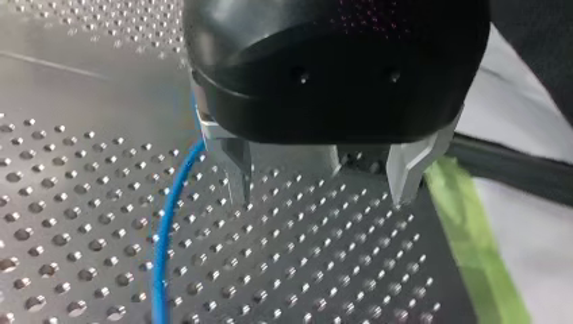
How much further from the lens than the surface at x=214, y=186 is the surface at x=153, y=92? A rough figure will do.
0.05 m
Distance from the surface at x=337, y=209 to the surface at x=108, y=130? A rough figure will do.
0.19 m
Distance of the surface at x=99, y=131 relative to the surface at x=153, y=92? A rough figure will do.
0.07 m
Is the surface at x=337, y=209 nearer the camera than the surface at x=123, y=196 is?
no
